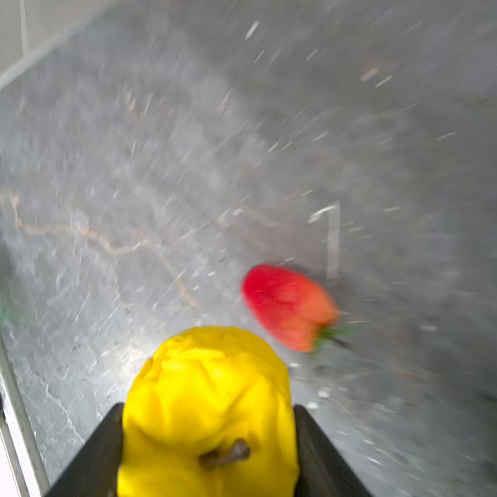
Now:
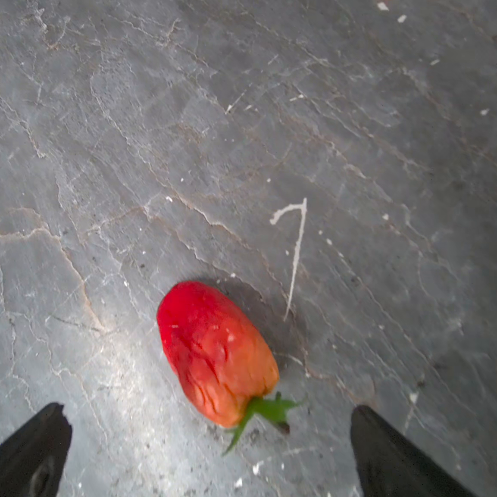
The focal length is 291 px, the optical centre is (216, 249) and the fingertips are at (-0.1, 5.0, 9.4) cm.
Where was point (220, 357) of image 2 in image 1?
[299, 301]
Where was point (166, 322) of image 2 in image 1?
[251, 289]
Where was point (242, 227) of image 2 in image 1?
[291, 226]
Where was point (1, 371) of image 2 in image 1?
[122, 347]
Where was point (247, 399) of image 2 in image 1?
[320, 327]
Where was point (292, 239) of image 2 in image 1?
[324, 232]
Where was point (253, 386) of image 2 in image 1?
[324, 317]
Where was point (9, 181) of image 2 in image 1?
[116, 211]
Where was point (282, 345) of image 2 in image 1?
[334, 299]
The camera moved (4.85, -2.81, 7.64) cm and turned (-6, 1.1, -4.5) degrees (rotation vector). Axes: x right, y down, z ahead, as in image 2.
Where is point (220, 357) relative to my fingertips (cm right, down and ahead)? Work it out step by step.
Same point in image 1: (299, 301)
Lens distortion: small
Corrected for the turn = (299, 301) rotated by (6, -1.1, 4.5) degrees = (289, 276)
Parallax in y = 276 - 357 = -81 px
Pixels from centre = 276 - 249 = 27 px
Depth = (focal length × move down - pixels from centre × move ahead) / parallax = (291 × (-2.81) - 27 × 7.64) / (-81) = (-817.71 - 206.28) / (-81) = -1023.99 / (-81) = 12.6 cm
Right of the camera ≈ 0.2 cm
Down from the camera ≈ 4.4 cm
From the fingertips = (right, down, depth) - fingertips = (0.2, 4.4, 12.6) - (-0.1, 5.0, 9.4) = (0.3, -0.6, 3.2) cm
Between the fingers? no
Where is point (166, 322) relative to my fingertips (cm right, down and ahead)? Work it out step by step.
Same point in image 1: (251, 289)
Lens distortion: small
Corrected for the turn = (251, 289) rotated by (6, -1.1, 4.5) degrees = (243, 261)
Parallax in x = 243 - 166 = 77 px
Pixels from centre = 243 - 216 = 27 px
Depth = (focal length × move right - pixels from centre × move ahead) / parallax = (291 × 4.85 - 27 × 7.64) / 77 = (1411.35 - 206.28) / 77 = 1205.07 / 77 = 15.7 cm
Right of the camera ≈ -2.7 cm
Down from the camera ≈ 3.6 cm
From the fingertips = (right, down, depth) - fingertips = (-2.7, 3.6, 15.7) - (-0.1, 5.0, 9.4) = (-2.6, -1.4, 6.3) cm
Between the fingers? no
